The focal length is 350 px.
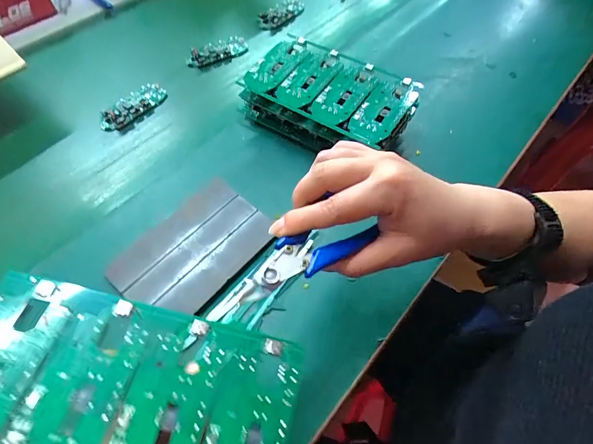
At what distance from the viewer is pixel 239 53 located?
54.2cm

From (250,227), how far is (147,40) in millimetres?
514

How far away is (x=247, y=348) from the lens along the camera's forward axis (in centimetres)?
22.6

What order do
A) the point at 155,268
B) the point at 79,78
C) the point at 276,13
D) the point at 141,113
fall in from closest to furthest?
the point at 155,268
the point at 141,113
the point at 276,13
the point at 79,78

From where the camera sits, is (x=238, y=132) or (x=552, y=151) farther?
(x=552, y=151)

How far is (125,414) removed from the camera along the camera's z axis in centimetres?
19.2

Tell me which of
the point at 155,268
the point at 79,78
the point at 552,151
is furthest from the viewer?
the point at 552,151

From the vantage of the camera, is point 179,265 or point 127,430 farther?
point 179,265

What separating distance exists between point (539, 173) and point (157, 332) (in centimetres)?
116.5

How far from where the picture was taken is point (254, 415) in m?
0.207

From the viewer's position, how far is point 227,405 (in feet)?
0.679

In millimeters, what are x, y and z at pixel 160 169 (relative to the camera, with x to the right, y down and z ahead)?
(-164, -64, 424)

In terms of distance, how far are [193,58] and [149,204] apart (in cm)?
25.5

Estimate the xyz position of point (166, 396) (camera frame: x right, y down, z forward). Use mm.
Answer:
(-75, 100, 202)

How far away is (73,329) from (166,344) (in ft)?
0.178

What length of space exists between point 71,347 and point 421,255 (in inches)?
8.72

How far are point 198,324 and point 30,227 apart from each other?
0.321 m

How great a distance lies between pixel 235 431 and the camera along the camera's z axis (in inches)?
7.91

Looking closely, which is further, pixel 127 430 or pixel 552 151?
pixel 552 151

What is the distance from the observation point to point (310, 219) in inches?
8.82

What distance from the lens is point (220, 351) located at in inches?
8.69

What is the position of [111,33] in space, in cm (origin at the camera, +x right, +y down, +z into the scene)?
(-33.1, -33.7, 62.8)

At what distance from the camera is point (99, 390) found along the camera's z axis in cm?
19.5
